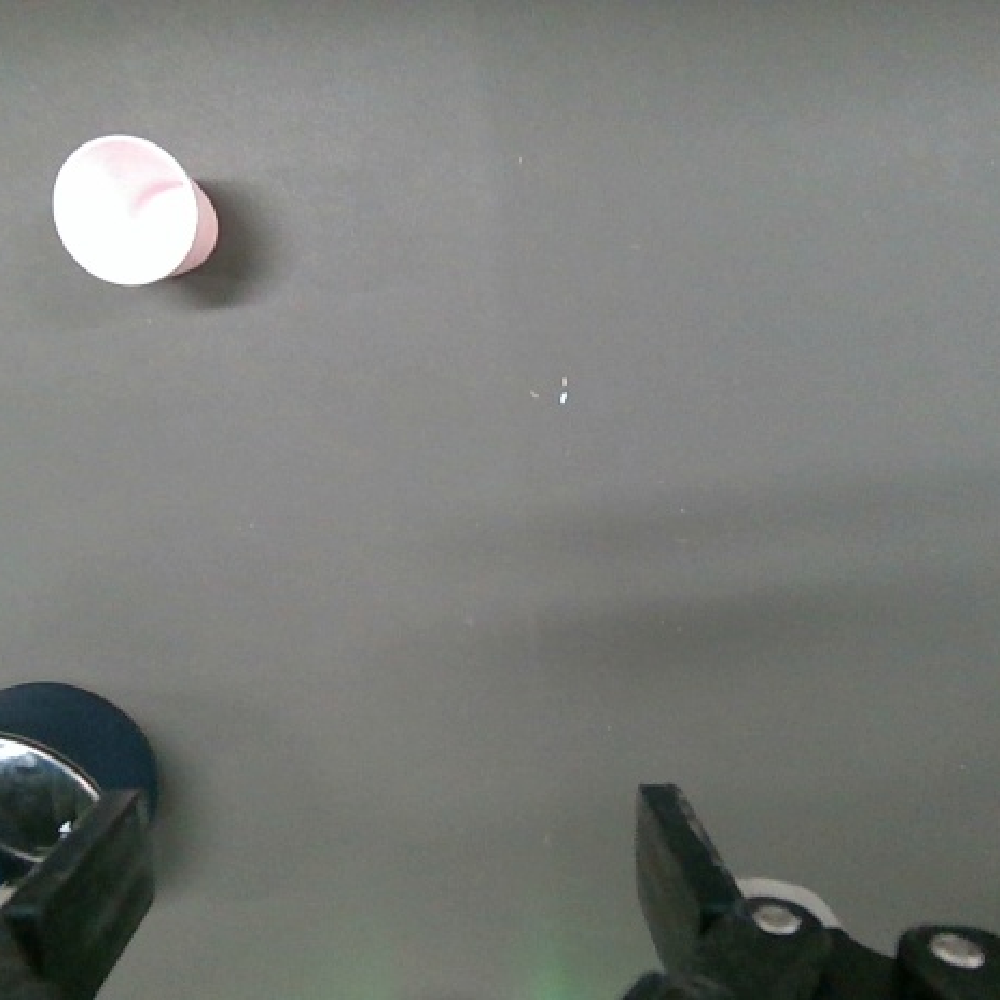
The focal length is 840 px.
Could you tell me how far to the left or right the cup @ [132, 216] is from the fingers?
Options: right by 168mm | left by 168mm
left by 168mm
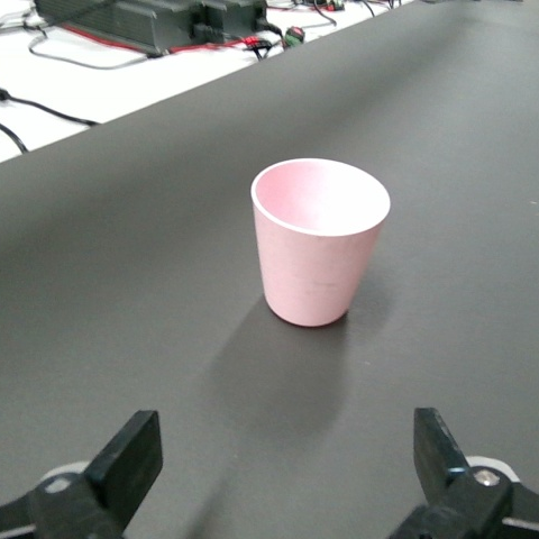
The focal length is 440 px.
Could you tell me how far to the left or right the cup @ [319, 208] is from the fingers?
Right by 12mm
